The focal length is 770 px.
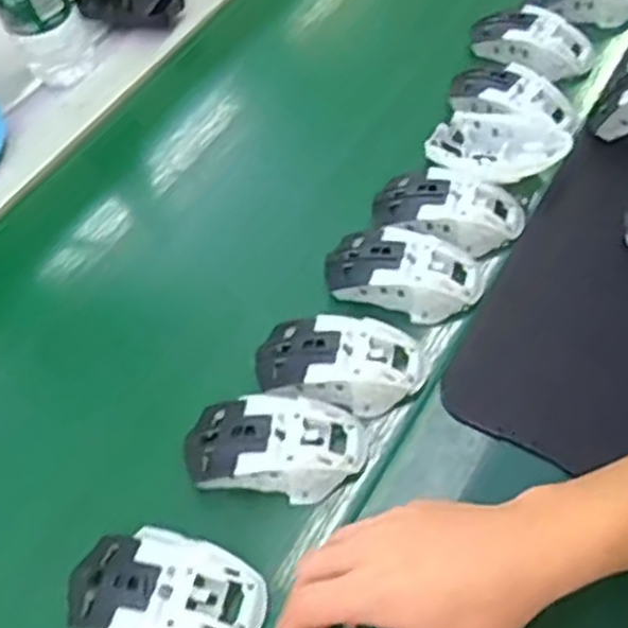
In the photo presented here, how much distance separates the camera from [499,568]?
1.183 feet

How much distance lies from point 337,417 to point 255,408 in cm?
5.4

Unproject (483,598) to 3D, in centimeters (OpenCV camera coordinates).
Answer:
(7.9, 13.1, 35.7)

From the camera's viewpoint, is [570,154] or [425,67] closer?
[570,154]

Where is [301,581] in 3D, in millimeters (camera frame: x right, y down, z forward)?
(-4, 135, 401)

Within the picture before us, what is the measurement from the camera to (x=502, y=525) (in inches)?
14.66

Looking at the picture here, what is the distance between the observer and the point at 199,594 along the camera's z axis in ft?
1.511

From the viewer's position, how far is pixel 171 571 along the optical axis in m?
0.462

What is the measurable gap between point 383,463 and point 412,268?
137mm

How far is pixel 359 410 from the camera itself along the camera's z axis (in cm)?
52.4

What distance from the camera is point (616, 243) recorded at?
54.5 centimetres

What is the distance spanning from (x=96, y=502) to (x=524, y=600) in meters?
0.842

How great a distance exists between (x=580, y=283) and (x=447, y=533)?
0.836 feet

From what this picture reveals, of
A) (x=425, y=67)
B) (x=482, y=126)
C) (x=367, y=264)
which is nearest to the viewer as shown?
(x=367, y=264)

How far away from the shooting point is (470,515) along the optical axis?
0.385 metres

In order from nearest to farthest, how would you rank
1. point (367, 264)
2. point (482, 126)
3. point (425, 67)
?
point (367, 264)
point (482, 126)
point (425, 67)

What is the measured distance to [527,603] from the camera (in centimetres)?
35.5

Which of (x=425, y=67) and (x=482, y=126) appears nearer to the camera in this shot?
(x=482, y=126)

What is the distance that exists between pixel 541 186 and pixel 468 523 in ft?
1.141

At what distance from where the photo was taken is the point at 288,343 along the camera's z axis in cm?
54.5

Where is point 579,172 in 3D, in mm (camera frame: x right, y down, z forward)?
(210, -112, 583)

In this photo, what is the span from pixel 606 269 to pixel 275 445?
26.9cm

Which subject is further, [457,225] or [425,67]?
[425,67]
